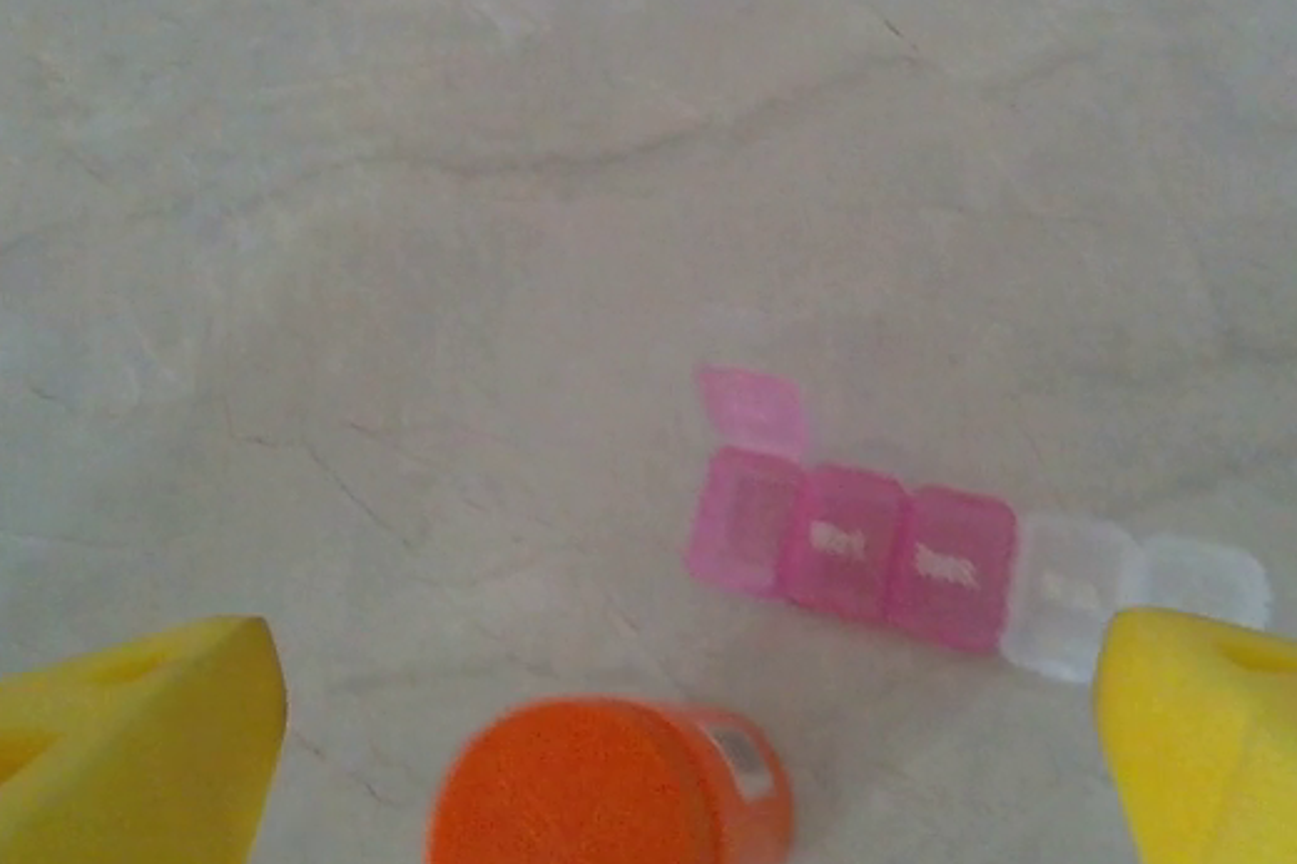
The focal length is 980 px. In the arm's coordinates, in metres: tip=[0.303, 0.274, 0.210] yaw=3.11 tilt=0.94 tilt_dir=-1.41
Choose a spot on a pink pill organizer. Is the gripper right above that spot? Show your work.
Pink pill organizer: pixel (942, 566)
Where the gripper would land: (867, 740)
Error right in the image ≈ 0.026 m
Error up in the image ≈ 0.041 m
Image right, in the arm's axes = (cos(yaw), sin(yaw)) = (cos(3.11), sin(3.11)) = (-1.000, 0.032)
Image up, in the arm's axes = (-sin(yaw), cos(yaw)) = (-0.032, -1.000)
Move = error right * image right + error up * image up = 0.026 * (-1.000, 0.032) + 0.041 * (-0.032, -1.000) = (-0.027, -0.040) m
Goal = tip + move = (0.303, 0.274) + (-0.027, -0.040) = (0.276, 0.234) m
Distance to move = sqrt((-0.027)^2 + (-0.040)^2) = 0.048 m
Lined up (within 0.02 m)? 0.048 >= 0.02, so no
